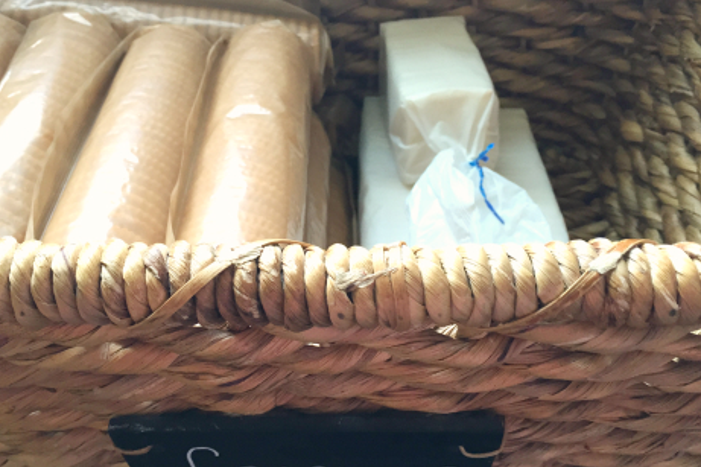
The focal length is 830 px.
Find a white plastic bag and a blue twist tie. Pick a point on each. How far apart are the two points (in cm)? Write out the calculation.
White plastic bag: at (435, 92), depth ~ 38.6 cm
Blue twist tie: at (481, 172), depth ~ 38.8 cm
Difference in the image plane ~ 4.3 cm
Depth difference = 38.8 - 38.6 = 0.2 cm
Total distance = sqrt(difference in the image plane**2 + depth difference**2) = sqrt(4.3**2 + 0.2**2) = 4.3 cm
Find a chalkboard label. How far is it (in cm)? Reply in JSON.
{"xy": [310, 457], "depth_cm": 28.8}
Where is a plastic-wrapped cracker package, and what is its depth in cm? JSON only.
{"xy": [152, 8], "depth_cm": 42.4}
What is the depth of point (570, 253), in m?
0.245
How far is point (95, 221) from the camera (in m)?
0.317
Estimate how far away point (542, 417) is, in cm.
27.7
